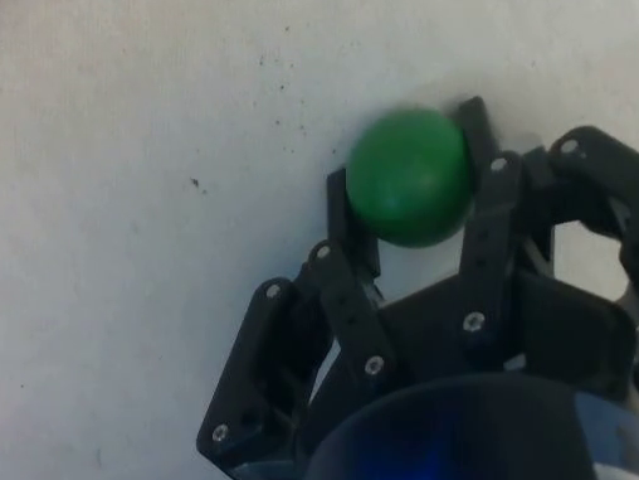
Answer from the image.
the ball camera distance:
22.7 centimeters
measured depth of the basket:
Basket not found
